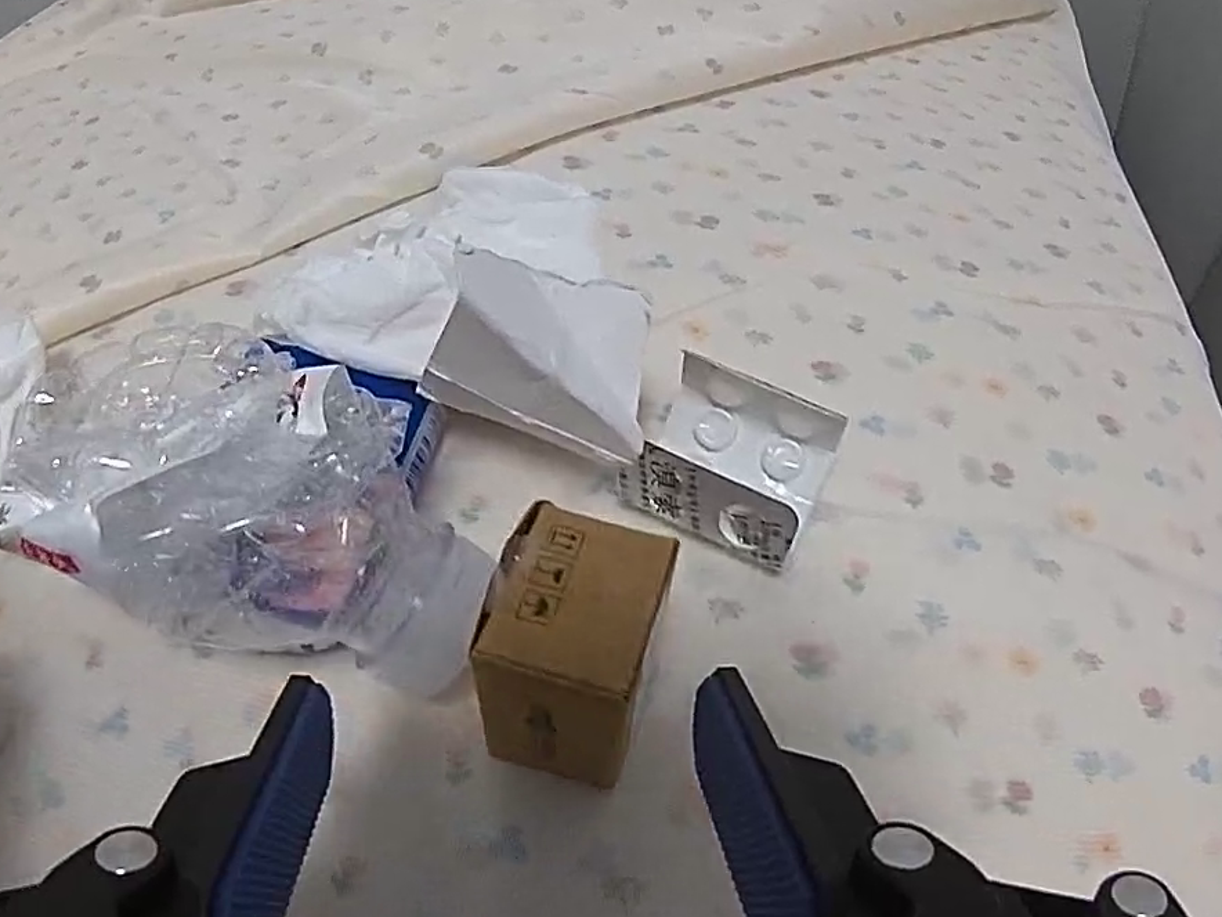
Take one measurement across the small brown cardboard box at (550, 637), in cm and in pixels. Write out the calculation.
Physical span ≈ 2.5 cm
Endpoints: (483, 619), (641, 663)
Span in the image = √((641 − 483)² + (663 − 619)²) = 164 px
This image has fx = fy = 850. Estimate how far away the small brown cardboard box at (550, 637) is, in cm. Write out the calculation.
Depth = focal length × physical span ÷ span in the image = 850 × 2.5 ÷ 164 = 13.0 cm
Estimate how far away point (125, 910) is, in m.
0.066
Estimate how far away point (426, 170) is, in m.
0.280
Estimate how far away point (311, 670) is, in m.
0.176
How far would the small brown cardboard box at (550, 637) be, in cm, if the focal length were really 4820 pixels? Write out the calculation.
Depth = focal length × physical span ÷ span in the image = 4820 × 2.5 ÷ 164 = 73.5 cm
